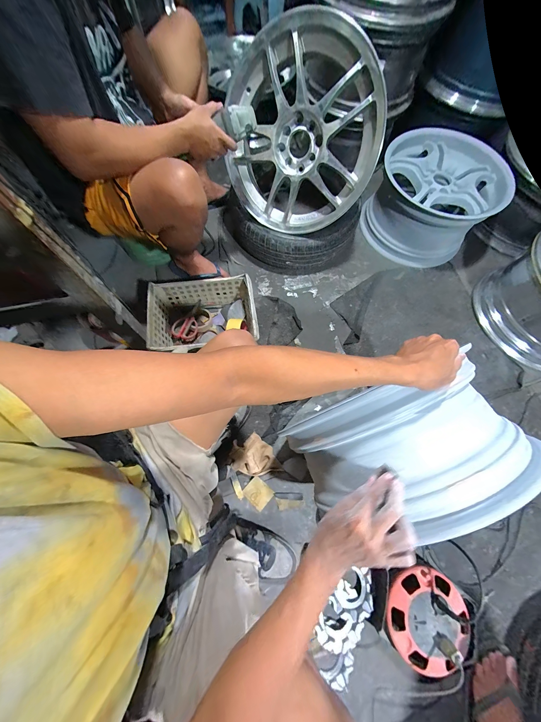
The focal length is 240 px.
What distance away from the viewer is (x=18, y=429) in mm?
158

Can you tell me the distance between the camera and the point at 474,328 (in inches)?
35.31

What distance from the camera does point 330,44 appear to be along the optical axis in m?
0.648

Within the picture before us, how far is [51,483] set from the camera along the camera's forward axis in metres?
0.174

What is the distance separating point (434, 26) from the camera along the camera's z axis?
0.791 meters

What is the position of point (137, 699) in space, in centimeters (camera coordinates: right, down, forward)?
(-17.7, 44.9, 31.3)

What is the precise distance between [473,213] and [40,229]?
1215mm

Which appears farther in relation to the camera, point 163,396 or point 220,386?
point 220,386

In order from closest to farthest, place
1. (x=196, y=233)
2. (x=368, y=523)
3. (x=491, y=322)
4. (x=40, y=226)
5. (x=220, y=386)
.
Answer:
(x=220, y=386) → (x=368, y=523) → (x=40, y=226) → (x=196, y=233) → (x=491, y=322)

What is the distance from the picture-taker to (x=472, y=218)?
83.1cm

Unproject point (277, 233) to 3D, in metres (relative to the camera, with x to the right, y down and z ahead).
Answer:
(0.024, -0.448, 0.826)

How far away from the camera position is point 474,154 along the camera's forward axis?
0.885 meters

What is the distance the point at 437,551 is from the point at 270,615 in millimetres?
629

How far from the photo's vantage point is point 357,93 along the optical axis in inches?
24.94

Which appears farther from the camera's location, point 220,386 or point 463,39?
point 463,39

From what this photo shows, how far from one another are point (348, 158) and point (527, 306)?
93.0 cm

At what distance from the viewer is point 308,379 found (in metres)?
0.286

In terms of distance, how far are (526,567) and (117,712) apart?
3.273ft

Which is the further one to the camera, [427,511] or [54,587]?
[427,511]

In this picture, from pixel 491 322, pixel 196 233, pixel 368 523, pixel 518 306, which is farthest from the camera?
pixel 491 322

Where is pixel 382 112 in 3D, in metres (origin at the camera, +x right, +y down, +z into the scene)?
(0.295, -0.651, 0.617)

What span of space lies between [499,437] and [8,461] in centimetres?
57.9

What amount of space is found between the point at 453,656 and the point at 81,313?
114.1 centimetres
